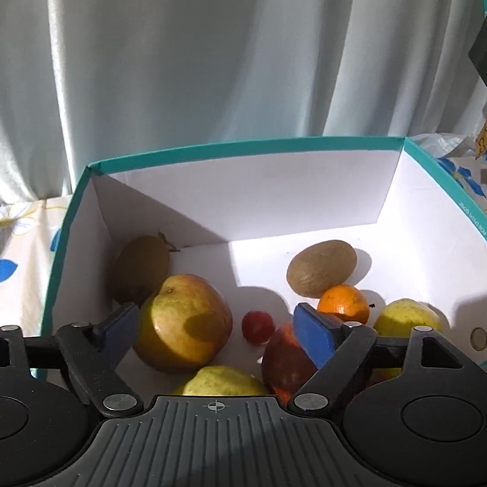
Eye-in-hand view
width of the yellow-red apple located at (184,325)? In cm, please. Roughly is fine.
5
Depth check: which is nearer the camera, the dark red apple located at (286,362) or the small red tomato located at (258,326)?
dark red apple
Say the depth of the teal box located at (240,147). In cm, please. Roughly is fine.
25
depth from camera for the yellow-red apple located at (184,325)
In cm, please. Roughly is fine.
18
